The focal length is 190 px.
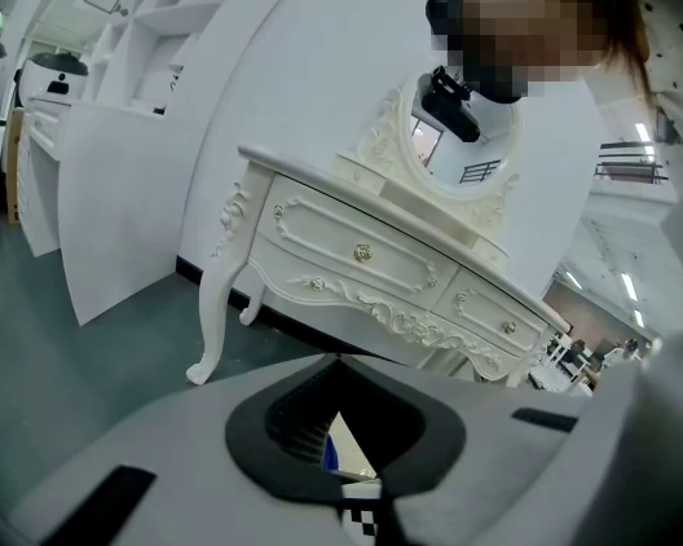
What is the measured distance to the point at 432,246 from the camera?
1.132 feet

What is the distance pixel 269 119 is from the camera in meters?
0.632

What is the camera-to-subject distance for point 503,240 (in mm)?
701

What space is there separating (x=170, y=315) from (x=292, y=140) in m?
0.931

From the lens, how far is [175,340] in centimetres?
64.8

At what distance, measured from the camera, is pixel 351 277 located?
14.55 inches

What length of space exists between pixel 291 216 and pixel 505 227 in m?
0.867

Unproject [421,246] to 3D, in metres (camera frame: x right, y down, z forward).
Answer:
(0.148, -0.048, 0.349)

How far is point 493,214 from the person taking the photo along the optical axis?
2.180ft

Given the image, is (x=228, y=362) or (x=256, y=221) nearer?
(x=256, y=221)

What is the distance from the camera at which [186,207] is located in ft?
2.613

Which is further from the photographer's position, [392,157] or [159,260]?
[159,260]

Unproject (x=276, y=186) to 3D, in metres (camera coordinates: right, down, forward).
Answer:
(-0.117, -0.154, 0.322)

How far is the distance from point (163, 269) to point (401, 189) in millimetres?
1193

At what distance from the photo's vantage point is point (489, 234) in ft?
2.266

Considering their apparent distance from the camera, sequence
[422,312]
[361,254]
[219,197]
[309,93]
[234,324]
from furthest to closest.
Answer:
1. [234,324]
2. [219,197]
3. [309,93]
4. [422,312]
5. [361,254]

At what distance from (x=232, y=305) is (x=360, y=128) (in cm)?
102.8

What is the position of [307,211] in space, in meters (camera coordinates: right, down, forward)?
(-0.058, -0.103, 0.316)

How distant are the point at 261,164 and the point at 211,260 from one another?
237 millimetres

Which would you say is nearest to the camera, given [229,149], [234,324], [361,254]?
[361,254]

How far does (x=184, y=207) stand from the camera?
2.598 ft

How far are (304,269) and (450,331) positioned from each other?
0.359 m

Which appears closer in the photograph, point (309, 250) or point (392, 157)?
point (309, 250)
